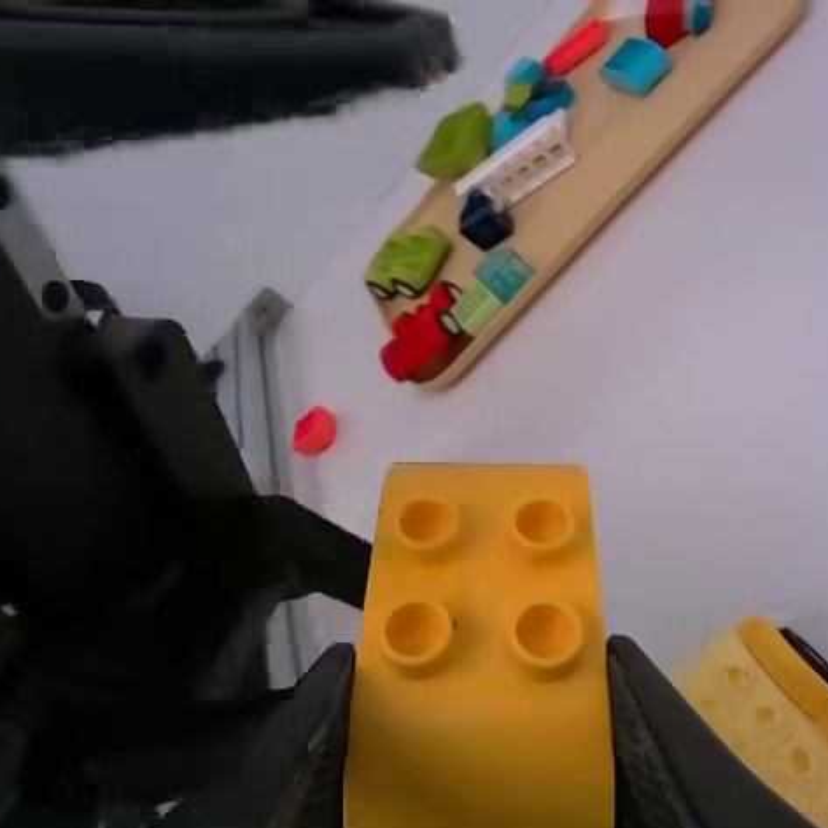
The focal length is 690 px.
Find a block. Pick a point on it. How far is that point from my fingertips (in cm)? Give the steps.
Where the fingertips would meet: pixel (483, 679), depth ≈ 9.5 cm
Block: pixel (478, 725), depth ≈ 8.0 cm
Forward = object depth − fingertip depth = 8.0 − 9.5 = -1.5 cm
Right of the fingertips ≈ -0.1 cm
Down from the fingertips ≈ 0.0 cm
Distance = √(forward² + right² + down²) = √((-1.5)² + (-0.1)² + 0.0²) = 1.5 cm
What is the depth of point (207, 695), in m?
0.131
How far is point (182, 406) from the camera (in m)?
0.143
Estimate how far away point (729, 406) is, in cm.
33.3
